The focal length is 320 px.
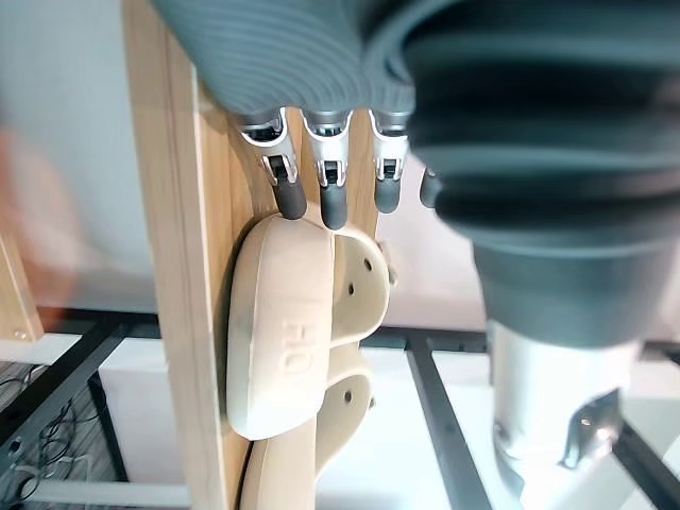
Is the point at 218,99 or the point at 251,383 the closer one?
the point at 218,99

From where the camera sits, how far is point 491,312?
0.234ft

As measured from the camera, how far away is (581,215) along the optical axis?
0.044m

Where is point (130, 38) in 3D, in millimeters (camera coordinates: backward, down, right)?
(-66, -47, -45)

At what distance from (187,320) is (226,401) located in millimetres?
37

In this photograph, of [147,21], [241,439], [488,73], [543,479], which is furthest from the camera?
[241,439]

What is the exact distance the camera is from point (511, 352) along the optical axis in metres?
0.066

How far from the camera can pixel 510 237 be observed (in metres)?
0.051

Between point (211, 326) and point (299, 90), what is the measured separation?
75 mm

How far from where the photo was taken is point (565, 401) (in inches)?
2.56

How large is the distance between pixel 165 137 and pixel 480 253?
0.076m

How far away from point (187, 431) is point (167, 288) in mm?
57

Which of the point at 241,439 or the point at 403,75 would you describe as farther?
the point at 241,439

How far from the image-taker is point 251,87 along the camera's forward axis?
6.3 centimetres

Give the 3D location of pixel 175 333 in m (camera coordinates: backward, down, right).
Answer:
(-0.101, 0.022, -0.054)

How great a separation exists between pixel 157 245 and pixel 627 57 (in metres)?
0.101

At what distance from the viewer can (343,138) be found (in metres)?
0.114

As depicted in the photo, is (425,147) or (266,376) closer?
(425,147)

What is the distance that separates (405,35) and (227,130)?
0.066m

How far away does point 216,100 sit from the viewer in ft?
0.257

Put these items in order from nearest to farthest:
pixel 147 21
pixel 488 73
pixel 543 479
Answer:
pixel 488 73 → pixel 147 21 → pixel 543 479

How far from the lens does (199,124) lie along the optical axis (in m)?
0.076

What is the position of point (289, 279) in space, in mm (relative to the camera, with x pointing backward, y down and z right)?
(-110, 5, -20)
